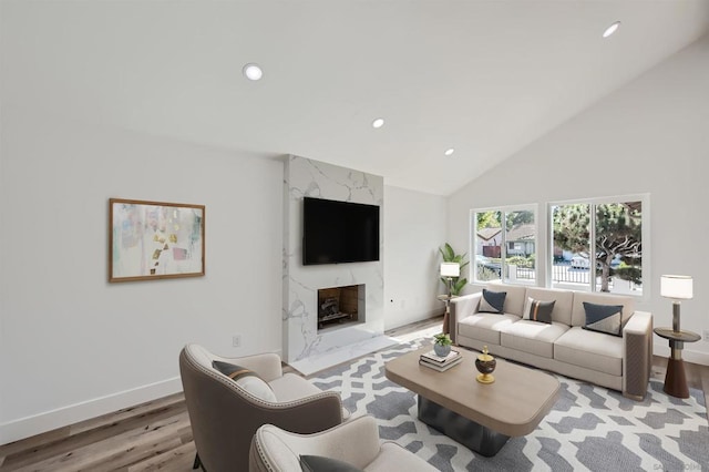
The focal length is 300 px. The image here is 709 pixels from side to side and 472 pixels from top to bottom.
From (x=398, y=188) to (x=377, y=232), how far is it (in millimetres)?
1066

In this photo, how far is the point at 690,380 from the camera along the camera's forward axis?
3180 millimetres

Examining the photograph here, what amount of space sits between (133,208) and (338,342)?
2827 mm

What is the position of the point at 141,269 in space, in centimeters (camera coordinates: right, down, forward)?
(-194, 31, 276)

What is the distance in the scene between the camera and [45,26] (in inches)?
74.6

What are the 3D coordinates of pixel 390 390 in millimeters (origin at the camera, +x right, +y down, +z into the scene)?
(353, 1513, 2979)

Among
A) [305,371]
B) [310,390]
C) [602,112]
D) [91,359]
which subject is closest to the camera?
[310,390]

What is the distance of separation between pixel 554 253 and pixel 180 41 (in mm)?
5513

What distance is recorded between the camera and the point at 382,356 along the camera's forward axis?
3.84 m

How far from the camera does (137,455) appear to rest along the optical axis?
210cm

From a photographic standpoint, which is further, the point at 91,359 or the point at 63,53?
the point at 91,359

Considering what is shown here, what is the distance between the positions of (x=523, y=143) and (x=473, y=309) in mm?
2845

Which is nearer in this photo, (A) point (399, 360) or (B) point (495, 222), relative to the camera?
(A) point (399, 360)

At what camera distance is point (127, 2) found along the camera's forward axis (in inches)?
73.7

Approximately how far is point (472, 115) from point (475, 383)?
10.3 ft

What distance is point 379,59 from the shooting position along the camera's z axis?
270 cm

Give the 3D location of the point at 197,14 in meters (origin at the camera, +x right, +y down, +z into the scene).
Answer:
(-1.05, -1.48, 2.03)

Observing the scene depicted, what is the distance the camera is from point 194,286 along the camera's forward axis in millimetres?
3088

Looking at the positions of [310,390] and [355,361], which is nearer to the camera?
[310,390]

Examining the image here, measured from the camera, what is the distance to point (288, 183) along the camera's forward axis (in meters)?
3.63

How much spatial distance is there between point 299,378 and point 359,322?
7.53ft

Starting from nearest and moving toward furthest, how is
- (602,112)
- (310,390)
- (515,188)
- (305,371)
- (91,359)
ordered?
(310,390), (91,359), (305,371), (602,112), (515,188)

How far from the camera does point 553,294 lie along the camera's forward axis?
4.02m
